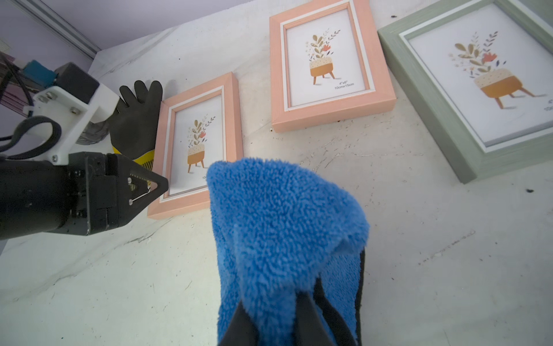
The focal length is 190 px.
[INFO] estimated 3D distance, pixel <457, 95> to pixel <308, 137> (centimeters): 16.1
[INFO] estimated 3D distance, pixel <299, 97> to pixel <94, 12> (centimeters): 58.7
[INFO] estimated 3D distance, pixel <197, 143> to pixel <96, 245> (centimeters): 23.0
